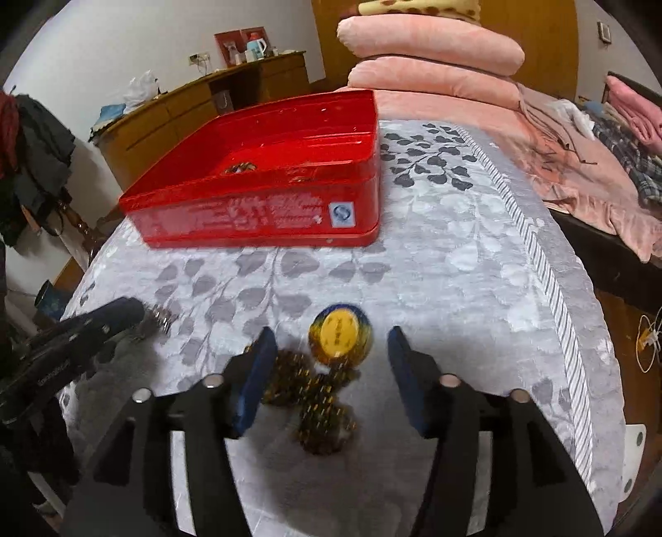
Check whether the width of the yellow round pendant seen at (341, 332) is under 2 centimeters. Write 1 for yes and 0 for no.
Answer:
0
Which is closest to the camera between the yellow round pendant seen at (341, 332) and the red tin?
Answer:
The yellow round pendant
